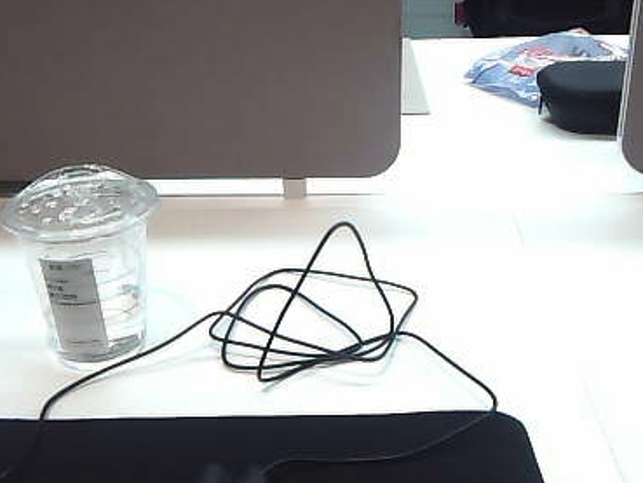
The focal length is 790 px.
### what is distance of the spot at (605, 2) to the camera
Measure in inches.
131.1 inches

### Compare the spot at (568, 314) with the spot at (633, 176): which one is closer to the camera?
The spot at (568, 314)

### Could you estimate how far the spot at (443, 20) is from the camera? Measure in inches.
147.4 inches

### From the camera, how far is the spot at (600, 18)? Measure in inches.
132.3 inches

